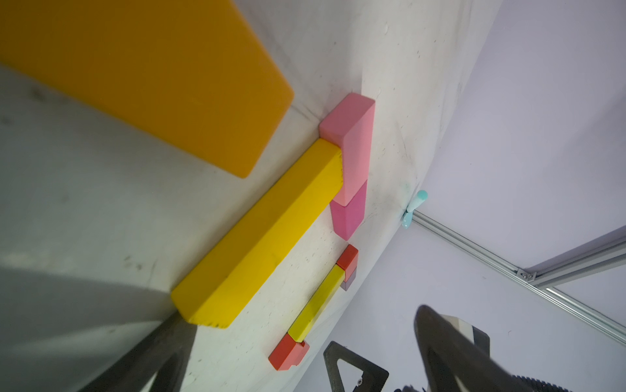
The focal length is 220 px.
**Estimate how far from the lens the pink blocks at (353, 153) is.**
11.8 centimetres

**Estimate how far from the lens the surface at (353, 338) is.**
65.9 centimetres

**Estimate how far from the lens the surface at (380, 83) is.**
13.9 centimetres

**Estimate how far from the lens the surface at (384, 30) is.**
11.4 centimetres

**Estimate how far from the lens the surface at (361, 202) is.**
17.3 centimetres

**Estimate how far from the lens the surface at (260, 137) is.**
6.2 centimetres

